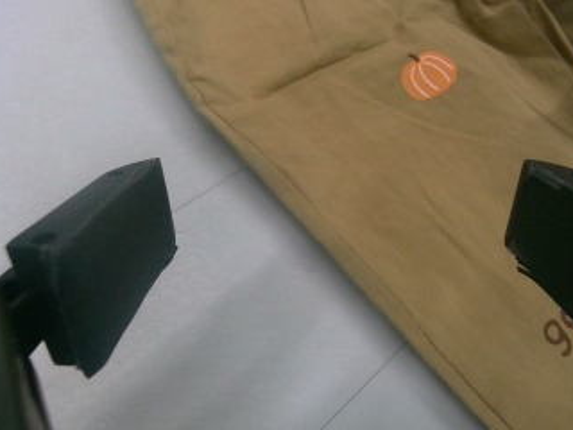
closer: the surface at <437, 178> or the surface at <436, 375>: The surface at <436, 375>
the surface at <265, 176> range from camera: 15.9 cm
the surface at <210, 294> depth estimate: 14.0 cm
depth of the surface at <294, 305>: 14.0 cm
the surface at <246, 205> camera depth: 15.7 cm
